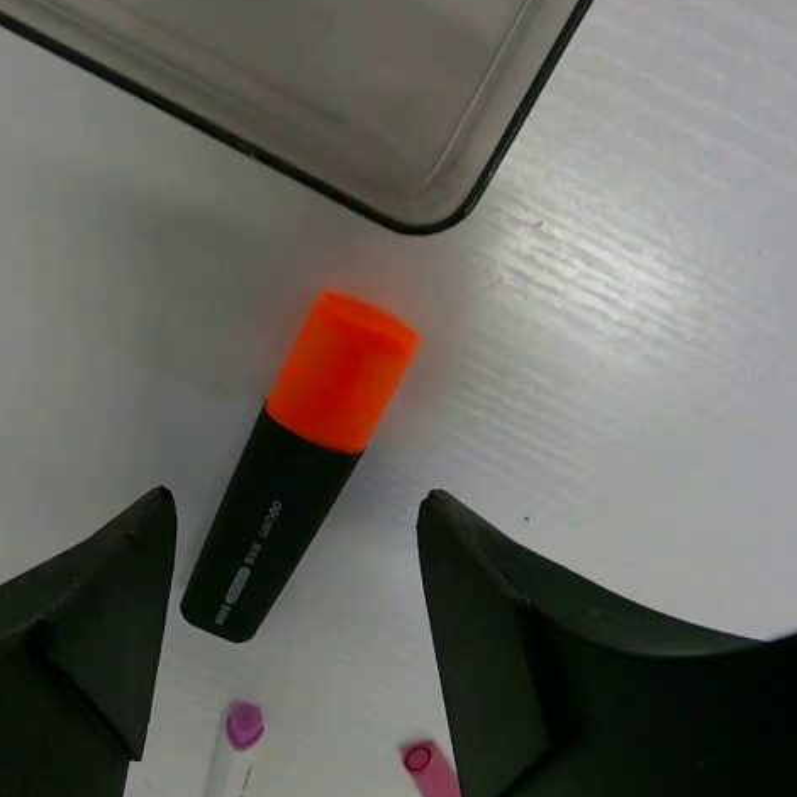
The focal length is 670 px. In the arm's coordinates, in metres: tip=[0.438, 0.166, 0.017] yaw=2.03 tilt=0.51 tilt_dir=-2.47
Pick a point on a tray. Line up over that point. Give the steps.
Tray: at (314, 90)
Going straight down, the gripper lands at: (303, 471)
Error right in the image ≈ 0.001 m
Error up in the image ≈ 0.085 m
Image right, in the arm's axes = (cos(yaw), sin(yaw)) = (cos(2.03), sin(2.03)) = (-0.443, 0.896)
Image up, in the arm's axes = (-sin(yaw), cos(yaw)) = (-0.896, -0.443)
Move = error right × image right + error up × image up = 0.001 × (-0.443, 0.896) + 0.085 × (-0.896, -0.443) = (-0.077, -0.037) m
Goal = tip + move = (0.438, 0.166) + (-0.077, -0.037) = (0.361, 0.129) m
Length of the move = √((-0.077)² + (-0.037)²) = 0.085 m
Already lined up (within 0.02 m)? 0.085 ≥ 0.02, so no
